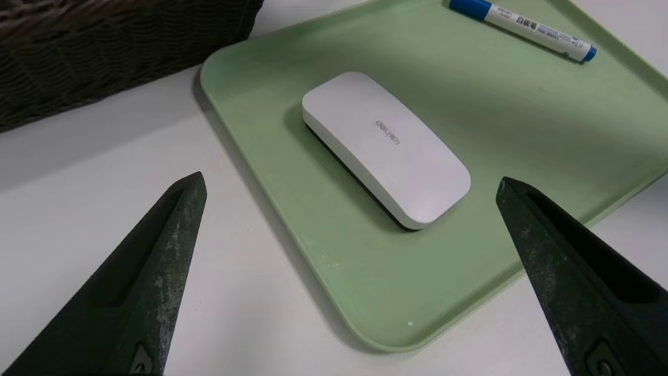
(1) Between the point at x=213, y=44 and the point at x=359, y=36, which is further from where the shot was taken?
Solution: the point at x=359, y=36
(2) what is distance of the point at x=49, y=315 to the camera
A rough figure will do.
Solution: 219 mm
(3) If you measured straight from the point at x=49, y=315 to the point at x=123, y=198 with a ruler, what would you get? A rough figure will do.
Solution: 83 mm
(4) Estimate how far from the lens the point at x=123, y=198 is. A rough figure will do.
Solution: 261 mm
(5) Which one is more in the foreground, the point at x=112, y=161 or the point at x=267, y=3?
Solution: the point at x=112, y=161
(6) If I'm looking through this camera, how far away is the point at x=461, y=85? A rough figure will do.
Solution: 351 mm
